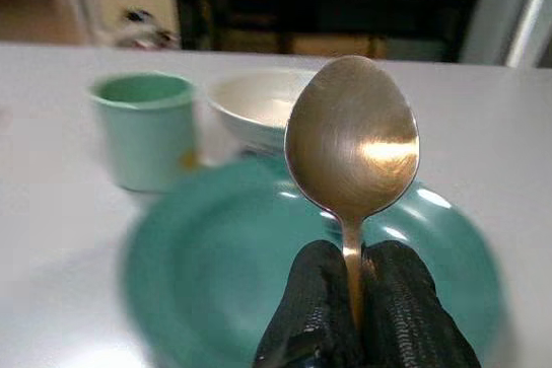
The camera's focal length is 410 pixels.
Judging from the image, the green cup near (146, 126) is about 4 inches long.
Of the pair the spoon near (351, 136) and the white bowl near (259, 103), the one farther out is the white bowl.
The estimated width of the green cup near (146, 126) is 3 inches.
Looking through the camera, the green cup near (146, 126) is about 12 inches away.
